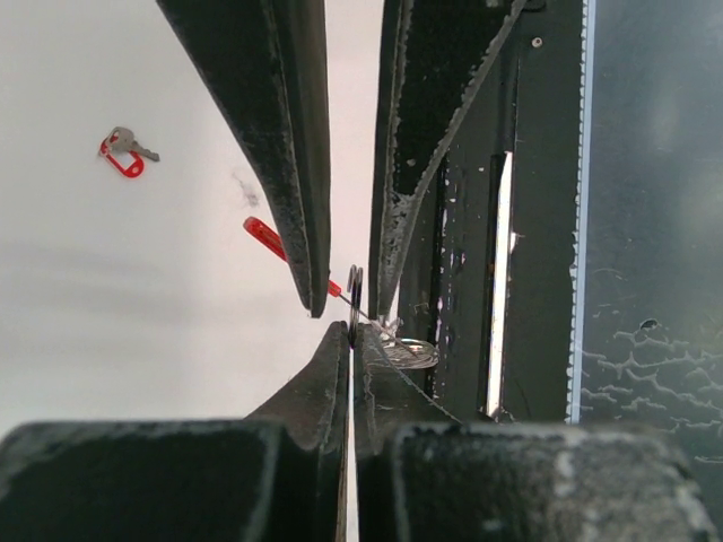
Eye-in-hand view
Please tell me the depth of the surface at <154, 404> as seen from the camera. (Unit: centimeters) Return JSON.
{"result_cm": 43.9}

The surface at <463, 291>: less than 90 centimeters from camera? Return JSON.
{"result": true}

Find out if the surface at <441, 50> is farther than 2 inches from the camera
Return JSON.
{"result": true}

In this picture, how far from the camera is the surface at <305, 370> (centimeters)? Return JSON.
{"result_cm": 10.3}

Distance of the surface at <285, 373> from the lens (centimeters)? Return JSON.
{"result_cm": 43.8}

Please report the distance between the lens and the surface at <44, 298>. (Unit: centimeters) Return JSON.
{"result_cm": 45.0}

